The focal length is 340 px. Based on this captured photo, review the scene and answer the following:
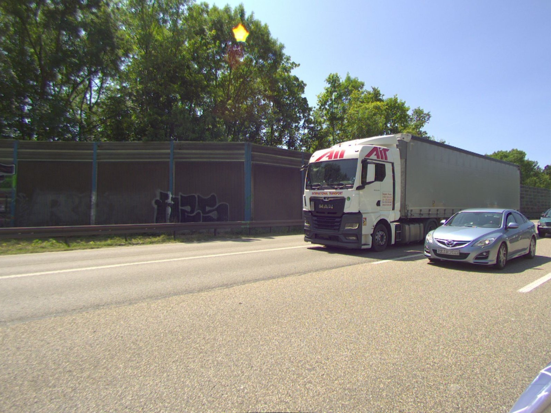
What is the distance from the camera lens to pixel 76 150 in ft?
59.2

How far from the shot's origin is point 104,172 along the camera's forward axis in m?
18.1

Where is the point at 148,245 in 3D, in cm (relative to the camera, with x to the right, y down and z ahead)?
(-467, 138, 1263)

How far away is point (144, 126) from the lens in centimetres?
1924

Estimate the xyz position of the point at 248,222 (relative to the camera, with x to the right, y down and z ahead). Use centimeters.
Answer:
(-133, 76, 1663)

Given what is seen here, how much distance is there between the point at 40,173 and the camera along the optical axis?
17.8m

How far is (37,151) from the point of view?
17.9 meters

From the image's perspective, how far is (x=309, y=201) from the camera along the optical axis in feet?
39.8

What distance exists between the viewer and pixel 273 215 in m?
19.6

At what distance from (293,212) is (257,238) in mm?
5416

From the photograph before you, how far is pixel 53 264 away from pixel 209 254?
3952 millimetres

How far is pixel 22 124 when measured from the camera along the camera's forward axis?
1019 inches

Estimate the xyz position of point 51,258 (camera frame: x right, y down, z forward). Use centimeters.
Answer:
(-618, 138, 950)

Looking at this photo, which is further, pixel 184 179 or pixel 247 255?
pixel 184 179

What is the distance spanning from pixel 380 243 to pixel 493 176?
1038cm

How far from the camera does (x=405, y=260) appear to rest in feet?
30.8

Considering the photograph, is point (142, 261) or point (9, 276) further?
point (142, 261)

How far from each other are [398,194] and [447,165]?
3.82 metres

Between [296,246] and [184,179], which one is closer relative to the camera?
[296,246]

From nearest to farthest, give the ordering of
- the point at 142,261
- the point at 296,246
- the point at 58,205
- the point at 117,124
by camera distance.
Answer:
the point at 142,261 < the point at 296,246 < the point at 58,205 < the point at 117,124

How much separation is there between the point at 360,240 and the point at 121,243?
8618 millimetres

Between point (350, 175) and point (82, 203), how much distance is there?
45.4 feet

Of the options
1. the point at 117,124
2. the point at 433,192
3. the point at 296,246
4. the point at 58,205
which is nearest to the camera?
the point at 296,246
